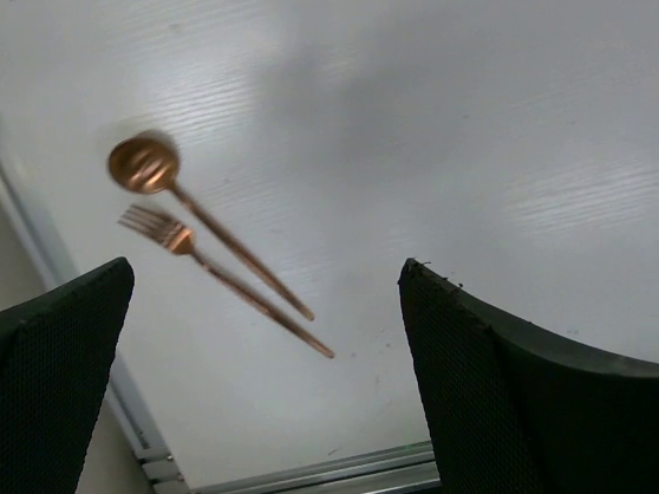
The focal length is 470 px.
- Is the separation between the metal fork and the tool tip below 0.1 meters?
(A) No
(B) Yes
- A
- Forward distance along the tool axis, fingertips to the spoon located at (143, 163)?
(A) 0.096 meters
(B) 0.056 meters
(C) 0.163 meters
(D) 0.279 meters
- C
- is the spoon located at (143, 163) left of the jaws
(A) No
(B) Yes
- B
